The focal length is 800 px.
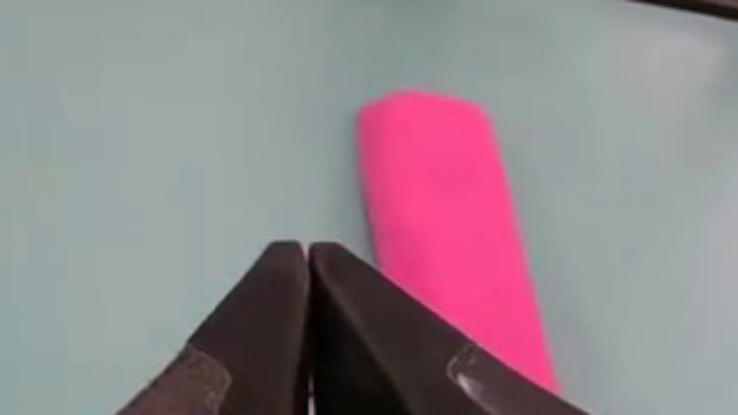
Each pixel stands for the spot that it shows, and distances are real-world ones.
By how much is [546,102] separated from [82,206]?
32.7 cm

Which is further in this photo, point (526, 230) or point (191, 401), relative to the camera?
point (526, 230)

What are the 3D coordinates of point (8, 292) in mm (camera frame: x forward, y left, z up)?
(296, 140, -34)

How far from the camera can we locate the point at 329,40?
22.06 inches

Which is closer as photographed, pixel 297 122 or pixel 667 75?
pixel 297 122

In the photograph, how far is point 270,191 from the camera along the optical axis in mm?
398

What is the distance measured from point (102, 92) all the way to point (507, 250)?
0.23 meters

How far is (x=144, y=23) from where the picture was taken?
51.8cm

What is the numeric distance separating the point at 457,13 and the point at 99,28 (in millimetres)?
297

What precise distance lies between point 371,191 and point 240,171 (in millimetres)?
67

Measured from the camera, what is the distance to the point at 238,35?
536mm

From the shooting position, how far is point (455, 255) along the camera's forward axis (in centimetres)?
36.5

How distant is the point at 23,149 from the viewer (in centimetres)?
37.2

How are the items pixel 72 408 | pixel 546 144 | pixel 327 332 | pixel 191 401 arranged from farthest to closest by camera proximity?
pixel 546 144, pixel 72 408, pixel 327 332, pixel 191 401

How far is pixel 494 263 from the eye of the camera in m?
0.37

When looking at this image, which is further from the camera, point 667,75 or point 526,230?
point 667,75

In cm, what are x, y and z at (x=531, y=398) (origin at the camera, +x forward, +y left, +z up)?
(6.9, -1.3, -1.5)

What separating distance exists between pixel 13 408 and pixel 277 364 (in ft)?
0.73

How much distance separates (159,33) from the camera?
1.682 feet

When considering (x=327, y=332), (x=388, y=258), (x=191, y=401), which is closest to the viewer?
(x=191, y=401)

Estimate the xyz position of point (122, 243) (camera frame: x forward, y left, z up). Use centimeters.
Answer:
(33.8, 10.7, -1.6)

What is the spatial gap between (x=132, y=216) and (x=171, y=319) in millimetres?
67

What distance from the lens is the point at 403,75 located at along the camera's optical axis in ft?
1.77
